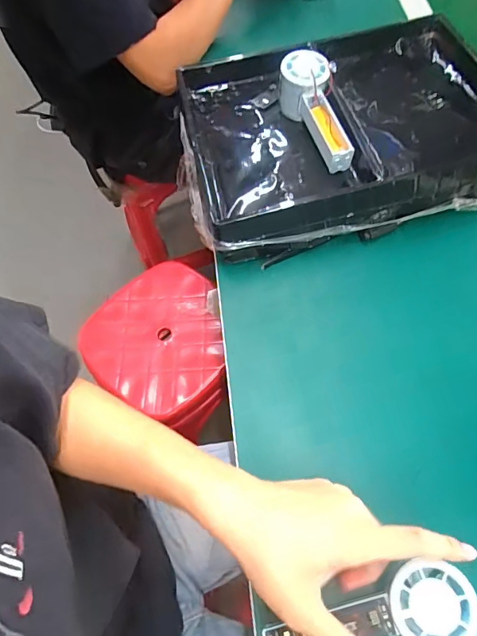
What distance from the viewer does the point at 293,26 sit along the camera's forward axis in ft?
2.62

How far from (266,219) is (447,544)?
0.33 metres

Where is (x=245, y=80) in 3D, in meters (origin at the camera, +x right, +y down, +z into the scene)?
(0.011, -0.327, 0.606)

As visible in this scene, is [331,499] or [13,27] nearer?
[331,499]

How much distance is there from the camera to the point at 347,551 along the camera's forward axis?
30.0 centimetres

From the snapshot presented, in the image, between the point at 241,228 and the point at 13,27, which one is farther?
the point at 13,27

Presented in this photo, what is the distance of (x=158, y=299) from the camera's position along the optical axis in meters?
0.85

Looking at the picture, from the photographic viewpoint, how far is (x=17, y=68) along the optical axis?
2.16 m

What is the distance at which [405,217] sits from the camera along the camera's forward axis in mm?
498

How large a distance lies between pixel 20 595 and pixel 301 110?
0.54 m

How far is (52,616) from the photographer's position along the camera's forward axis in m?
0.29

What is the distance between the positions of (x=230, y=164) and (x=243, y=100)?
12.1 cm

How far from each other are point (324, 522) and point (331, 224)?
11.94 inches

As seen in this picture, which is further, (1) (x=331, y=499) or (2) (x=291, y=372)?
(2) (x=291, y=372)

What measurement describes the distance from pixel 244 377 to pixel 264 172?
0.24m

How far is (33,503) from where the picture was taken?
0.30 metres

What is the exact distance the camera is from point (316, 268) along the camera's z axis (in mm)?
506

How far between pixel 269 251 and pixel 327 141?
0.14 metres

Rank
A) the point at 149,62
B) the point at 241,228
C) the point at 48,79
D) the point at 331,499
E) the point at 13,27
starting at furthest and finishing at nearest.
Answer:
the point at 48,79
the point at 13,27
the point at 149,62
the point at 241,228
the point at 331,499

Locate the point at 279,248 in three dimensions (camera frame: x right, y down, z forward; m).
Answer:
(0.047, -0.079, 0.498)

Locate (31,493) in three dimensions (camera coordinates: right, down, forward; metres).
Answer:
(-0.134, 0.114, 0.297)

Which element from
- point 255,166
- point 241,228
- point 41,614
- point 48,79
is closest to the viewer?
point 41,614

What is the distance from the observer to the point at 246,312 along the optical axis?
50.4 cm
